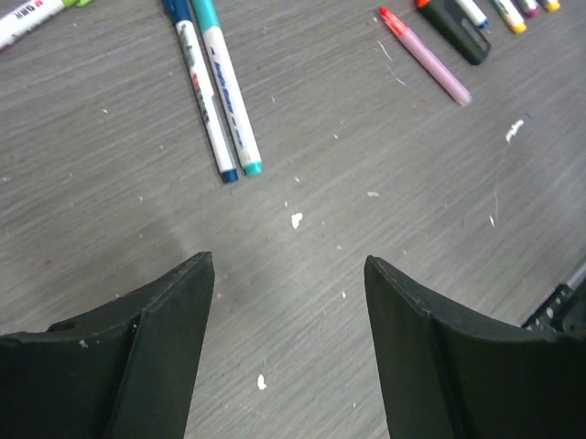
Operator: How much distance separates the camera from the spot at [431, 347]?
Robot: Roughly 0.078 m from the viewpoint.
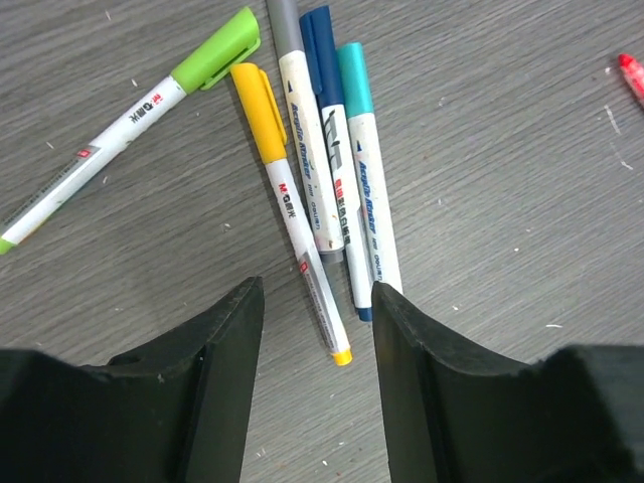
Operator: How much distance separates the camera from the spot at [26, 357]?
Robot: Roughly 0.035 m from the viewpoint.
